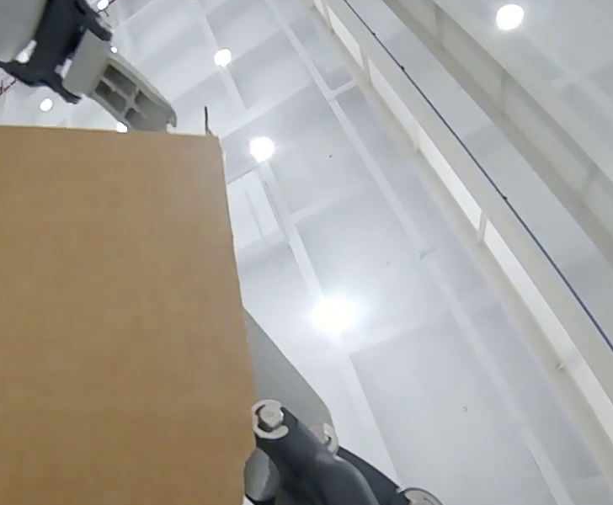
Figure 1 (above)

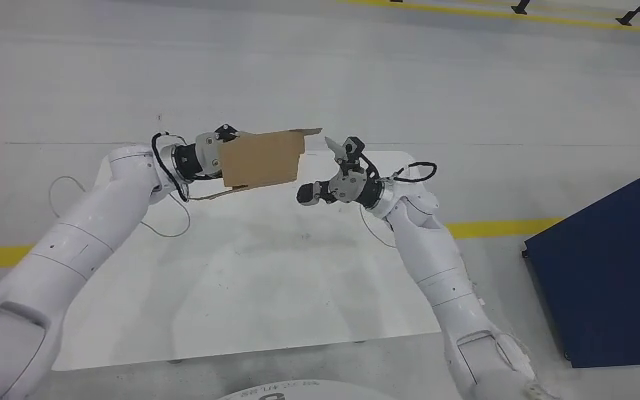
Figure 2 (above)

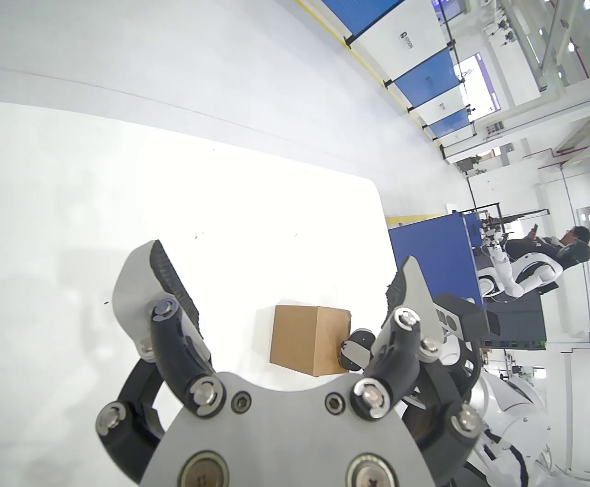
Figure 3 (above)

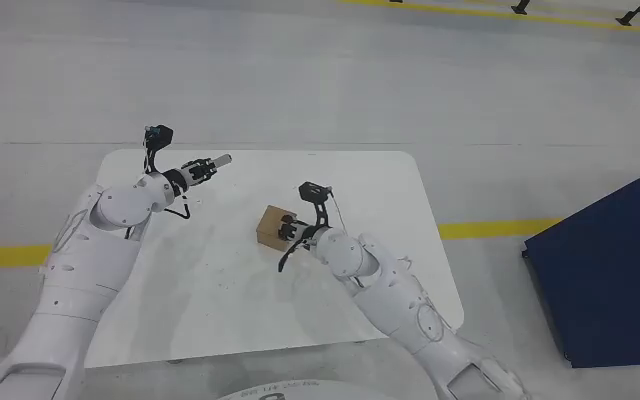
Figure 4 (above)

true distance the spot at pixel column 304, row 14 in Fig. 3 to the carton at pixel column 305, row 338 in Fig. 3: 303 cm.
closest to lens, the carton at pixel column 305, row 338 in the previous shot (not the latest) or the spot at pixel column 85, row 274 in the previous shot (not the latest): The spot at pixel column 85, row 274 in the previous shot (not the latest).
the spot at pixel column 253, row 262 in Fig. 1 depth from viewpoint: 577 cm.
